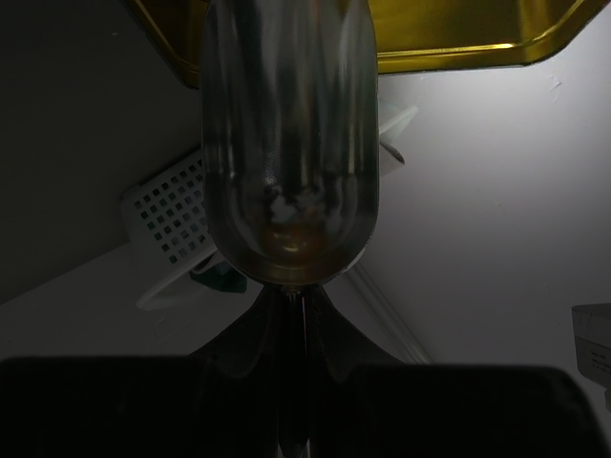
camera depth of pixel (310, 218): 0.106 m.
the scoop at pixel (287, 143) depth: 0.102 m.
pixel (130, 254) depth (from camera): 0.527 m.
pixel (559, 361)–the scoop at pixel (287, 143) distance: 0.606 m.
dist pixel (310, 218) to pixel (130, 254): 0.491 m.
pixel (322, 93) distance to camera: 0.101 m.
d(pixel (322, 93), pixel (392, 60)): 0.096 m.
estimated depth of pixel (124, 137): 0.290 m.
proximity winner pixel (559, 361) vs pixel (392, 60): Pixel (392, 60).
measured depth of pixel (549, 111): 0.411 m.
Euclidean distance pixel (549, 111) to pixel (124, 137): 0.434 m.
